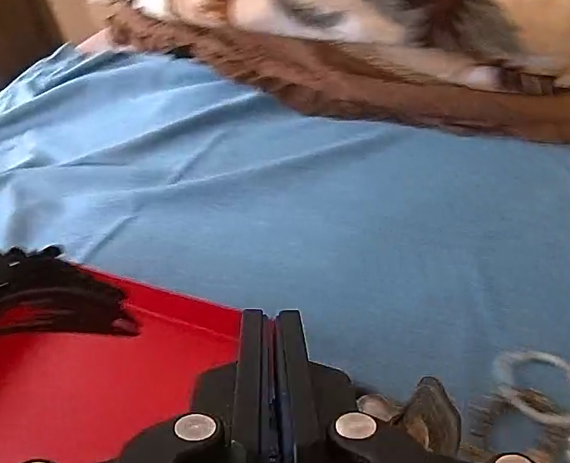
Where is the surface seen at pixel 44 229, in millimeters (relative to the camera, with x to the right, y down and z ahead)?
(-246, 1, 485)

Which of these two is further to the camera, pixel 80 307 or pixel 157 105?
pixel 157 105

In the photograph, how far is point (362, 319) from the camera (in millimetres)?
352

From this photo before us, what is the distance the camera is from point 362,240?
404 millimetres

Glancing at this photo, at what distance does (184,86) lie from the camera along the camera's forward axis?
2.021 ft

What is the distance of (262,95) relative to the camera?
56.7 cm

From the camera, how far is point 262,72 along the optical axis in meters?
0.578

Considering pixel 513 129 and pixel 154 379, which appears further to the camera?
pixel 513 129

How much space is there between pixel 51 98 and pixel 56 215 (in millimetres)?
250

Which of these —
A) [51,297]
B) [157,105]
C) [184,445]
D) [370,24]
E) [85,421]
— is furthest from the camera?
[157,105]

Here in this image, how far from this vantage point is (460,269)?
36.3cm

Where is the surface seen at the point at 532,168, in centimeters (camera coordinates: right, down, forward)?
(22.6, -5.4, 42.5)

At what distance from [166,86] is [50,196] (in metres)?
0.212

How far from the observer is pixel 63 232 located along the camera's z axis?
47.7 cm

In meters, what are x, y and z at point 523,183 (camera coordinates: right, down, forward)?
(0.211, -0.039, 0.414)

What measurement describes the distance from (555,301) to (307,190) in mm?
236

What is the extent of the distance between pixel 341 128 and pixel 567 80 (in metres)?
0.237

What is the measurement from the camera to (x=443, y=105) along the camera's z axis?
478 mm

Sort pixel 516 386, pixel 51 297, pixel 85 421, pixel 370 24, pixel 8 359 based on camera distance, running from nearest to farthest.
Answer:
1. pixel 51 297
2. pixel 516 386
3. pixel 85 421
4. pixel 8 359
5. pixel 370 24

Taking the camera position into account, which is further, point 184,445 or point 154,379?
point 154,379

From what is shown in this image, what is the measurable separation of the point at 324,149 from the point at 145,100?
0.260m

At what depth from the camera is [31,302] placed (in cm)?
25.7

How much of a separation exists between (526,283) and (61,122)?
0.594 m
